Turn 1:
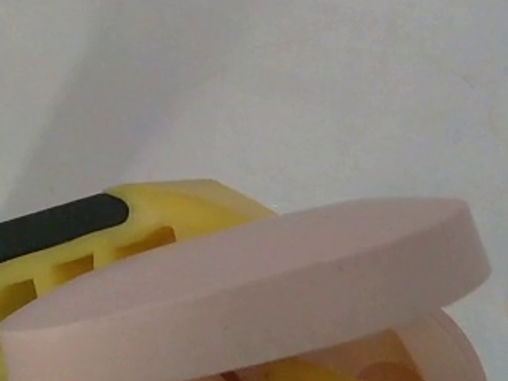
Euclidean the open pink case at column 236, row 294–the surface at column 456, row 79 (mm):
276
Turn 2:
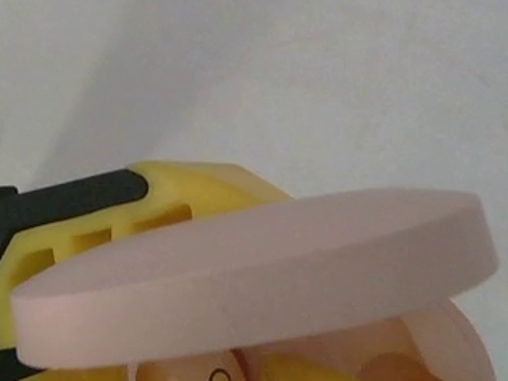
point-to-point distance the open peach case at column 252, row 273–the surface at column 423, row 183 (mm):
288
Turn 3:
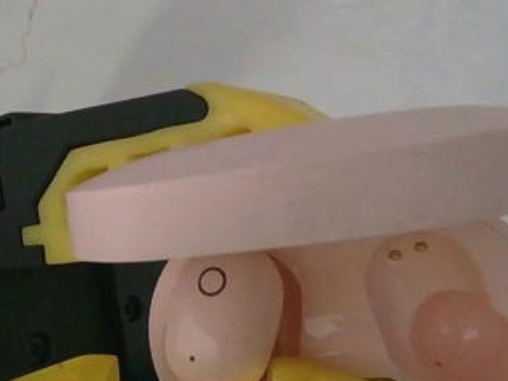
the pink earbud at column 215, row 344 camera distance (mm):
86
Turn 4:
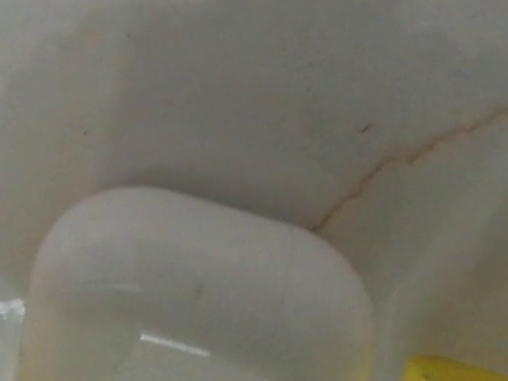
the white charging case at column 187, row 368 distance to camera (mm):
69
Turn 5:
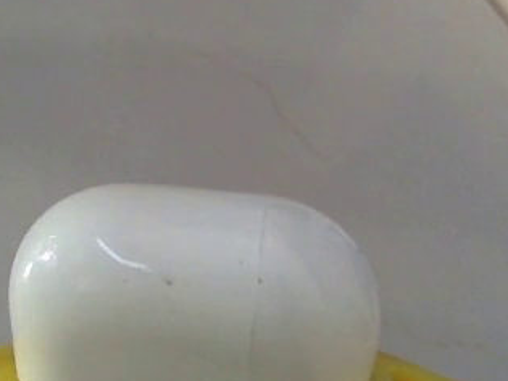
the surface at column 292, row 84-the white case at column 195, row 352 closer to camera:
white case at column 195, row 352
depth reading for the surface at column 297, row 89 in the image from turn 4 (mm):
82
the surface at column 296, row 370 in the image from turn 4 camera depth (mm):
68
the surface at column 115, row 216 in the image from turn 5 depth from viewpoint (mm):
73
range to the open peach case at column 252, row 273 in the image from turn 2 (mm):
63
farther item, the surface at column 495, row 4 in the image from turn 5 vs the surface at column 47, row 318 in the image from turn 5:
surface at column 495, row 4 in the image from turn 5
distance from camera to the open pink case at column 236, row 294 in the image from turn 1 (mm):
65
